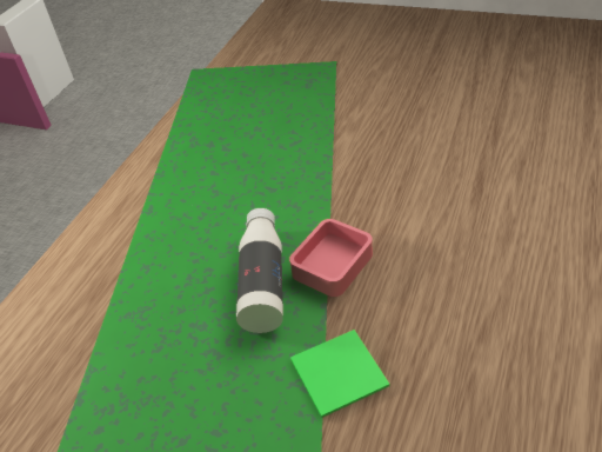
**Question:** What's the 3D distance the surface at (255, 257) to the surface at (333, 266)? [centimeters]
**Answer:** 8.4 cm

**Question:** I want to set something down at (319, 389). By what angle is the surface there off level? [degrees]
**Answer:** 0°

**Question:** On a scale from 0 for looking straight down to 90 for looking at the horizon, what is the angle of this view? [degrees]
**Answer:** 46°

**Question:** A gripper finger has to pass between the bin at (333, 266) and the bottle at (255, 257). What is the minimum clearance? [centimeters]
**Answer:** 0.8 cm

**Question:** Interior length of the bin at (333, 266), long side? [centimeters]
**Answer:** 6.6 cm

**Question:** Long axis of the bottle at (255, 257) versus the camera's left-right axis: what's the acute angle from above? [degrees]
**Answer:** 88°

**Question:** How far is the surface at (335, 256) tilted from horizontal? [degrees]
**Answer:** 0°

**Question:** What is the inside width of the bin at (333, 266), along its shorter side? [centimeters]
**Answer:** 5.2 cm

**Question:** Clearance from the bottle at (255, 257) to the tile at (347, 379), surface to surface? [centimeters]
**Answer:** 3.4 cm

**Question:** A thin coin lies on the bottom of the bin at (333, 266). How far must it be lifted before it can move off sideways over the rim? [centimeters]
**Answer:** 1.9 cm

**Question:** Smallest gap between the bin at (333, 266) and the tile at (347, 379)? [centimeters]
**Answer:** 4.6 cm

